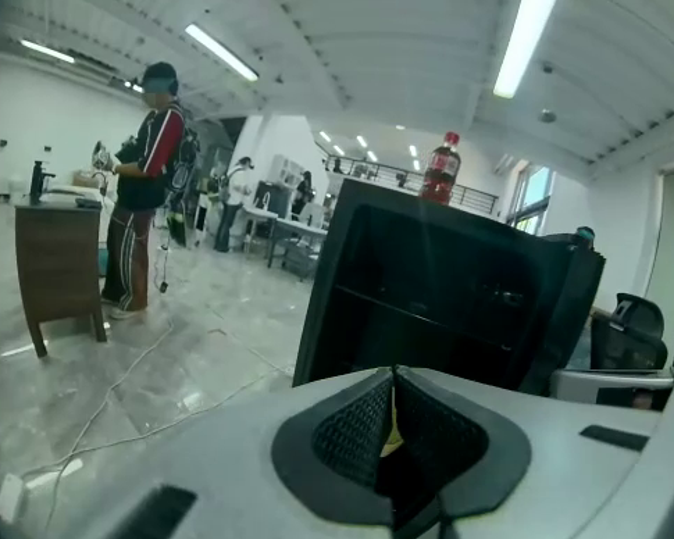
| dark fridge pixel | (449,292) |
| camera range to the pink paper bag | No pink paper bag in view |
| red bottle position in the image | (444,170) |
